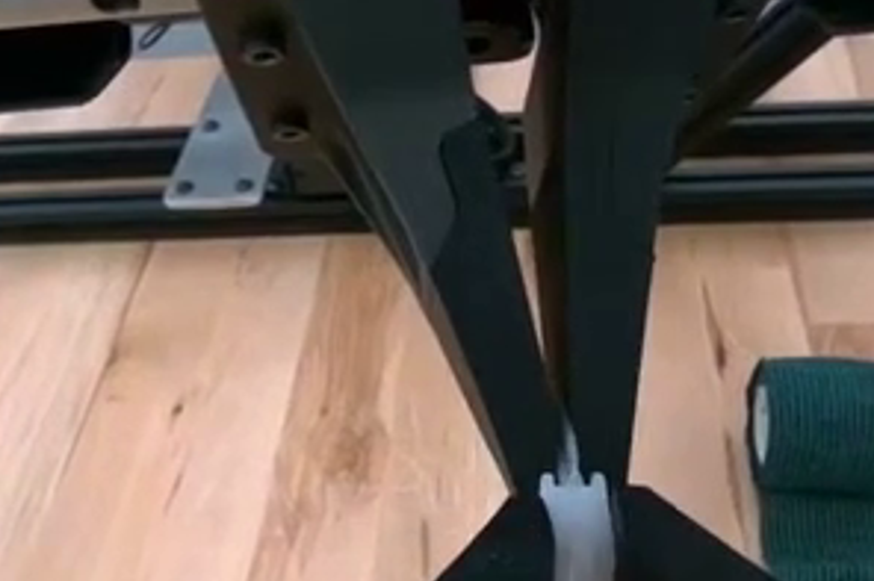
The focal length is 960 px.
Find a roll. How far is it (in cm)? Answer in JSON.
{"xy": [831, 432], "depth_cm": 33.3}
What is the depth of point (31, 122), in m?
0.56
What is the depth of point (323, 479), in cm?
37.9
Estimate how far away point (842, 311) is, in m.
0.43
